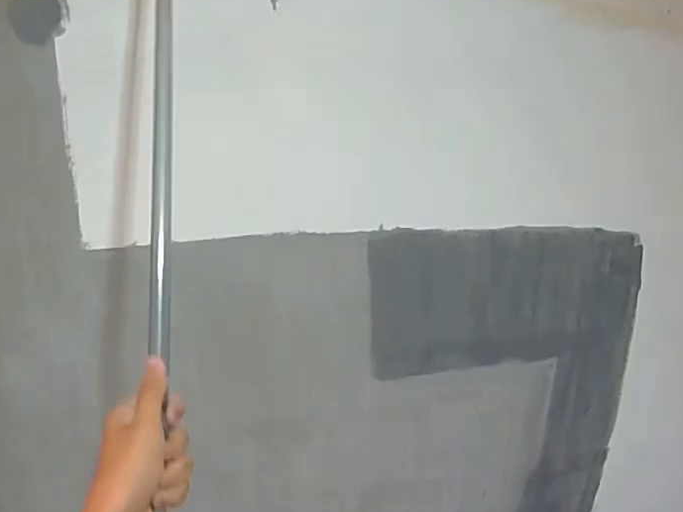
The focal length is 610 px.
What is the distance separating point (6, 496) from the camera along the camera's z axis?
3.714 ft

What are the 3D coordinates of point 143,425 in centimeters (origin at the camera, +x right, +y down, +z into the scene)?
(-14.1, 12.3, 41.1)

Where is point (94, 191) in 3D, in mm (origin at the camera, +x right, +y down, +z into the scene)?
(-432, -122, 1021)

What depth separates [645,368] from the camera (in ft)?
5.173

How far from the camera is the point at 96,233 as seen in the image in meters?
1.037

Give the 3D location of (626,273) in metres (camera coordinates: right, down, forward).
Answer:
(0.745, 0.013, 1.449)

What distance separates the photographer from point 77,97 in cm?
96.2

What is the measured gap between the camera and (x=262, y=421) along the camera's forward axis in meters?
1.270

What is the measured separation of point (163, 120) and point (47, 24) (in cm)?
57.5

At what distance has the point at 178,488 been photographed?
1.394 ft

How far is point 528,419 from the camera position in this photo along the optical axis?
1.484 meters

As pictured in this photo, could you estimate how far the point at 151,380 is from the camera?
443 millimetres

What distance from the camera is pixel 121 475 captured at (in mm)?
377
